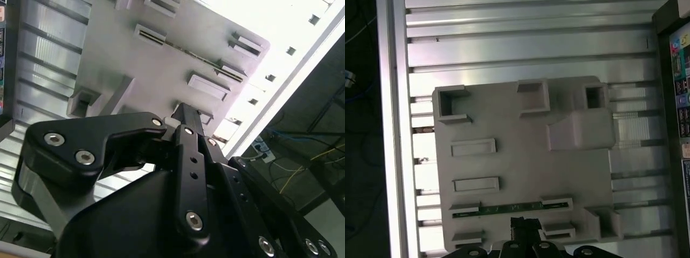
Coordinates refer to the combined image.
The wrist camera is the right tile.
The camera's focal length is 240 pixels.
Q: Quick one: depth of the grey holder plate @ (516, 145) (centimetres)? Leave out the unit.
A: 30.6
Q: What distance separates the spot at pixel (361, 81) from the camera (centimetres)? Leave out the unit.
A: 111.0
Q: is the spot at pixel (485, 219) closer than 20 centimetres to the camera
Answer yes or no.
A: No.
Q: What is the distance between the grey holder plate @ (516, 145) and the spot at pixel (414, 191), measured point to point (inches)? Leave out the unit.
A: 5.7
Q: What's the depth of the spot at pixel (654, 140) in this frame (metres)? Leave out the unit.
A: 0.325
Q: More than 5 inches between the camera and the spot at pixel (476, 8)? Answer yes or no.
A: Yes.
